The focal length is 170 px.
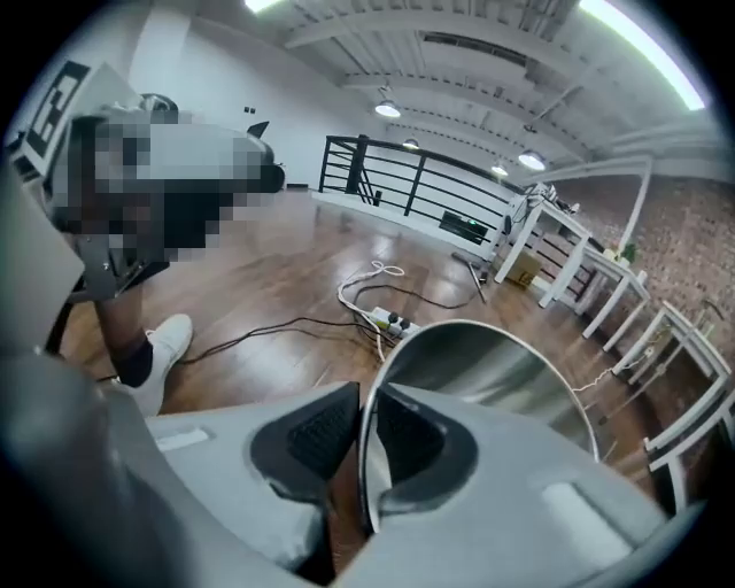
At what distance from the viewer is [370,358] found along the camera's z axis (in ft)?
1.448

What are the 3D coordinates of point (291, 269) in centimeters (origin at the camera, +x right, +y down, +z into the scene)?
(-34.5, -10.7, 70.6)

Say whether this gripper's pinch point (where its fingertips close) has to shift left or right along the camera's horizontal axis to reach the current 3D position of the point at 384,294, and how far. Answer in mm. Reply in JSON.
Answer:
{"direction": "right", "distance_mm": 64}

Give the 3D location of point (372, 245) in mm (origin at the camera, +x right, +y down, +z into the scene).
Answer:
(15, -344, 1189)

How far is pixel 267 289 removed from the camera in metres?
0.563

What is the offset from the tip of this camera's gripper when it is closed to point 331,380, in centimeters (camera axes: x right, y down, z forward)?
(-8.3, 14.7, 26.1)

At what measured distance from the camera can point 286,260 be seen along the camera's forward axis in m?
0.761

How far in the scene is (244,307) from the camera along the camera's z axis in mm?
473

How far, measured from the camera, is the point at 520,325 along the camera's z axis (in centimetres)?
78.2

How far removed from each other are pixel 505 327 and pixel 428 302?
43.5 centimetres

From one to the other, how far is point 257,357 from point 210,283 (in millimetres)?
410

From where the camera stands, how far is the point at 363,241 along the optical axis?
120.8cm

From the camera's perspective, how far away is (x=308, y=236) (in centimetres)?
107.3

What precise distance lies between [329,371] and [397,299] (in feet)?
1.376

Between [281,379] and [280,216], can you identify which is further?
[280,216]

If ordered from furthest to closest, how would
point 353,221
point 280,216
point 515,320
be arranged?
1. point 353,221
2. point 280,216
3. point 515,320

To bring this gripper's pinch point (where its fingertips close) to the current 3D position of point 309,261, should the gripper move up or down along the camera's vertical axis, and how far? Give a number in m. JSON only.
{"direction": "up", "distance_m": 0.211}

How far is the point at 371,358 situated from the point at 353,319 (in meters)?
0.150

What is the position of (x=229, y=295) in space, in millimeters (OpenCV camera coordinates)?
(-483, 6, 492)

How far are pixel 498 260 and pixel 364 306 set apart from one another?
5.587ft

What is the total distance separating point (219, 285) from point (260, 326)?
28.6 cm

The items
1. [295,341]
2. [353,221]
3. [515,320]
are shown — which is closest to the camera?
[295,341]

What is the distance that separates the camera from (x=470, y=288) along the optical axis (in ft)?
3.253

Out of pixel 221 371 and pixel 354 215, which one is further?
pixel 354 215

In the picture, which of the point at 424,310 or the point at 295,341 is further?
the point at 424,310

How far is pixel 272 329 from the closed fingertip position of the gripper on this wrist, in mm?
430

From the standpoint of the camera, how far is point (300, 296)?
578mm
